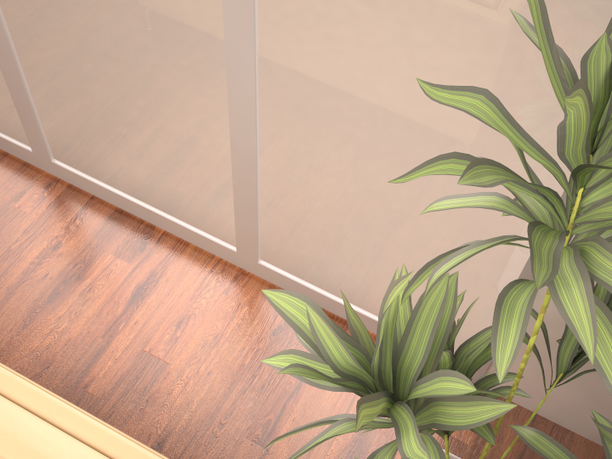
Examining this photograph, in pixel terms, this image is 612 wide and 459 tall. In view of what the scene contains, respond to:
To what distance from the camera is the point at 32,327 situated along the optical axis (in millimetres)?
2907

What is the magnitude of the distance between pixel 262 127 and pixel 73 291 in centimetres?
117

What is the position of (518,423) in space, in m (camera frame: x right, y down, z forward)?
(0.80, 0.73, 2.76)

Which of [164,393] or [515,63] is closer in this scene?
[515,63]

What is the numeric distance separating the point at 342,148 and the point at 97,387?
1.32 metres

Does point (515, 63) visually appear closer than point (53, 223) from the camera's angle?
Yes

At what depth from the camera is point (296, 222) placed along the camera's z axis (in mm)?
2654

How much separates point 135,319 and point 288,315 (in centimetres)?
171

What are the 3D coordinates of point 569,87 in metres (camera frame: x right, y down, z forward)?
(0.45, -0.24, 1.28)

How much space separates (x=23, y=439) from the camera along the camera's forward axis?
1.80 m

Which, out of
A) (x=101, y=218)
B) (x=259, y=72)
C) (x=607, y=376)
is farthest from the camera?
(x=101, y=218)

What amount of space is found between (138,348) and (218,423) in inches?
17.4

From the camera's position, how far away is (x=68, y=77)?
107 inches

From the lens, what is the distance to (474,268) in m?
2.34

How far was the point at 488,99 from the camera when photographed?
1.21m

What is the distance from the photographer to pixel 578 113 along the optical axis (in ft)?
3.47

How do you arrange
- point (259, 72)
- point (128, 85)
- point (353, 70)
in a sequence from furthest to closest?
1. point (128, 85)
2. point (259, 72)
3. point (353, 70)

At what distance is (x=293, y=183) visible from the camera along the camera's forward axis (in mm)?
2495

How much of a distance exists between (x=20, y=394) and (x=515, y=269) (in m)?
1.43

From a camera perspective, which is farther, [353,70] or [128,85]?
[128,85]

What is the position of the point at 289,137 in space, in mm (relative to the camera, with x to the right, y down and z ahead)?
(-50, -283, 2336)

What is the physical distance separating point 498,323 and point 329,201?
1282 mm

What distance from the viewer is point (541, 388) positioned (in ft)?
8.67
